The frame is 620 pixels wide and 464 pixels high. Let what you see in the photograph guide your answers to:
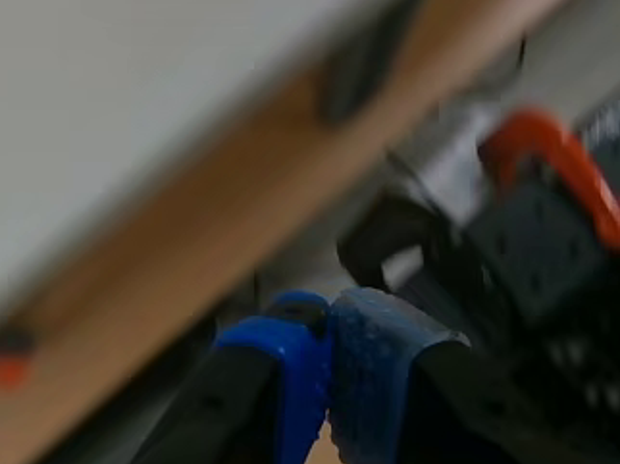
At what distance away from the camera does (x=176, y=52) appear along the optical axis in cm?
22.6

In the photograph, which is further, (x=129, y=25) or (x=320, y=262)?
(x=320, y=262)

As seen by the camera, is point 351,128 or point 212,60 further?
point 351,128

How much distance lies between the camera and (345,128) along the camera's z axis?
0.422 metres

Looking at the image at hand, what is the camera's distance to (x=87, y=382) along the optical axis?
1.362 feet

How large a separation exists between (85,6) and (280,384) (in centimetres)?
16.1

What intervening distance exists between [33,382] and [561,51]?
1.171 feet

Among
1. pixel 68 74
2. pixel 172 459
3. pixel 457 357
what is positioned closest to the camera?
pixel 172 459

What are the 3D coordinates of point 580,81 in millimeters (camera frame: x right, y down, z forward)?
(156, -86, 457)

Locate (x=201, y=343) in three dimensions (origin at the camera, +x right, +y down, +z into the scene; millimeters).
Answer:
(-63, 65, 434)

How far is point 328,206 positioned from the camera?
425 millimetres

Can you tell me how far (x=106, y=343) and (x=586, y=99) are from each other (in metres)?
0.309

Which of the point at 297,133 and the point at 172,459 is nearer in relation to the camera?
the point at 172,459

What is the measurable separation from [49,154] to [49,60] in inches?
1.09

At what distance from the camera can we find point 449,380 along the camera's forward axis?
0.321ft

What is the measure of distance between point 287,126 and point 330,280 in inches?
3.49

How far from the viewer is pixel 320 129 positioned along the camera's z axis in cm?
42.1

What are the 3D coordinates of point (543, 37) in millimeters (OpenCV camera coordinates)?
(135, -112, 458)

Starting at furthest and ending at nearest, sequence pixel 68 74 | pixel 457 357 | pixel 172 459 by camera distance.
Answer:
pixel 68 74, pixel 457 357, pixel 172 459

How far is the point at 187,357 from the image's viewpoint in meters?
0.435

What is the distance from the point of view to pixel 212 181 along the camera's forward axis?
0.419 meters

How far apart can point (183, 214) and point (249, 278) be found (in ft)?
0.166

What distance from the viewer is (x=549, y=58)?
45.3 centimetres
